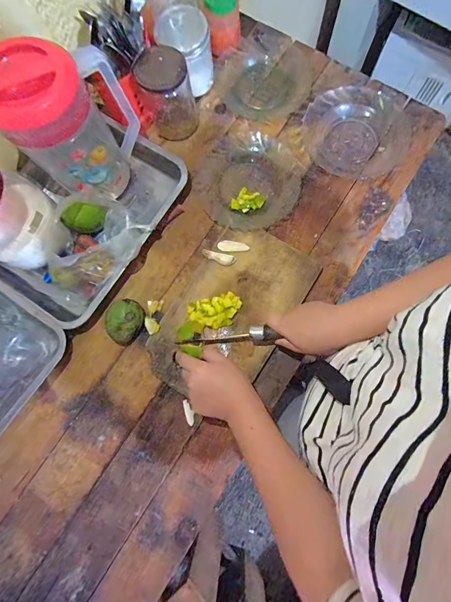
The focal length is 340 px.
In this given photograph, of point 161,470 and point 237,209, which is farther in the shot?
point 237,209

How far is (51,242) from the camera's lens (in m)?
0.544

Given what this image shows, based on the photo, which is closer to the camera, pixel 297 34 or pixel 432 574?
pixel 432 574

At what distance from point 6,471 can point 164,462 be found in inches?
9.72

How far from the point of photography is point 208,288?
0.572 meters

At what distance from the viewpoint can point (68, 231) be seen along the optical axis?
56.1cm

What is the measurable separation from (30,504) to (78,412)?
0.492ft

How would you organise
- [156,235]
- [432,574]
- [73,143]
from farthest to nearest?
[156,235], [73,143], [432,574]

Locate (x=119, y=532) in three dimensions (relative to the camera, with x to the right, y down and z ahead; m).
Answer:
(-0.156, 0.344, 0.522)

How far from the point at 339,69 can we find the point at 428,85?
966 mm

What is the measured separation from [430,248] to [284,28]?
0.994 metres

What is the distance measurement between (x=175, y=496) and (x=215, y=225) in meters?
0.443

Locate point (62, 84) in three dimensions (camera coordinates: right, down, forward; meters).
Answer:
(-0.196, -0.263, 0.416)

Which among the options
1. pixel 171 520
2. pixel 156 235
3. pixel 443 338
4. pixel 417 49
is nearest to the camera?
pixel 443 338

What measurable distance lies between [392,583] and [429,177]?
1.644 meters

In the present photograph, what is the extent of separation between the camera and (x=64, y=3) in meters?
0.511

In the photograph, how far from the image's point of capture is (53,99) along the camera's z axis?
418 mm

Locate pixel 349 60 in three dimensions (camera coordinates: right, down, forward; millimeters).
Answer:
(509, -981, 1327)

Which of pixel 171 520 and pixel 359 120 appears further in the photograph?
pixel 359 120

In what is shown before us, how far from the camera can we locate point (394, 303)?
0.384 meters

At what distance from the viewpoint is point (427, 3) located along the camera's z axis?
98.1cm

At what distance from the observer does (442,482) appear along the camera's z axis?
0.177 meters

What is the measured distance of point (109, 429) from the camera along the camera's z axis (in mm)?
554
